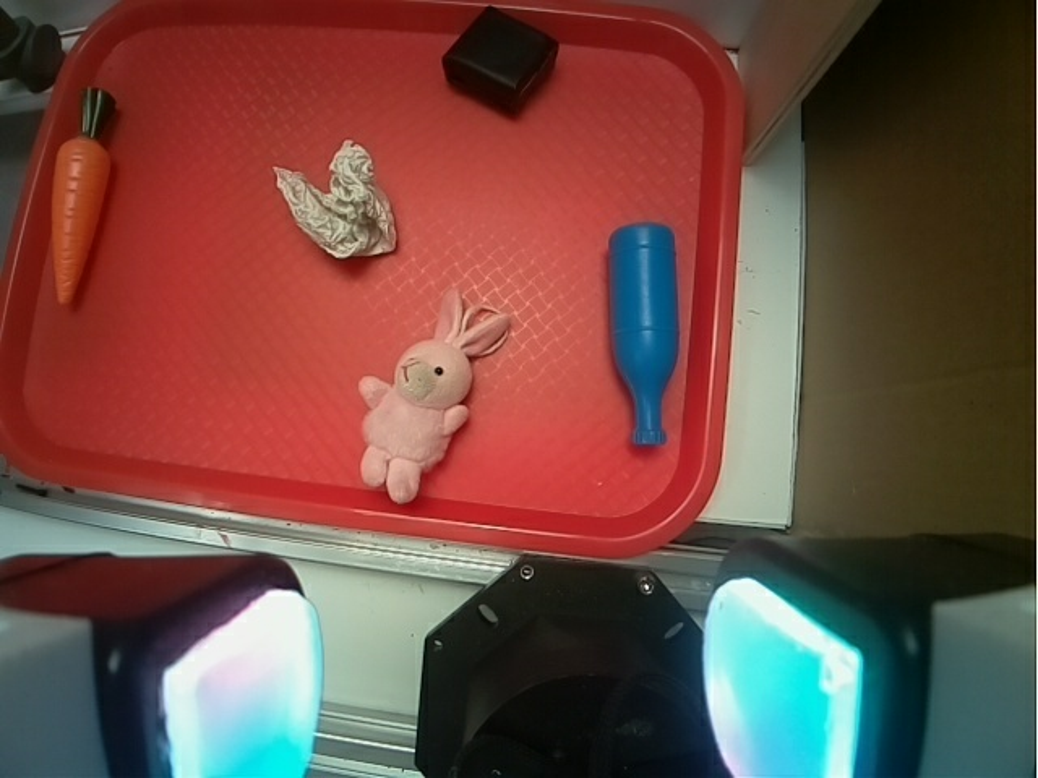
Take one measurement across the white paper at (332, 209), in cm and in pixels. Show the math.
Physical size: about 4.6 cm
Edge pixels: (297, 223), (382, 191)
Size in the image = sqrt((382 - 297)^2 + (223 - 191)^2) = 91 px
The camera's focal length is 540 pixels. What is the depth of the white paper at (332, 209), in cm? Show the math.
Distance = focal length * physical size / size in the image = 540 * 4.6 / 91 = 27.3 cm
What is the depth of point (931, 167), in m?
0.195
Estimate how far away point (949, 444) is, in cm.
18.2
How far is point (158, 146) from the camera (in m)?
0.308
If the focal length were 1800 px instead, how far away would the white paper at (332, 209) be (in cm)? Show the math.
Distance = focal length * physical size / size in the image = 1800 * 4.6 / 91 = 91.0 cm
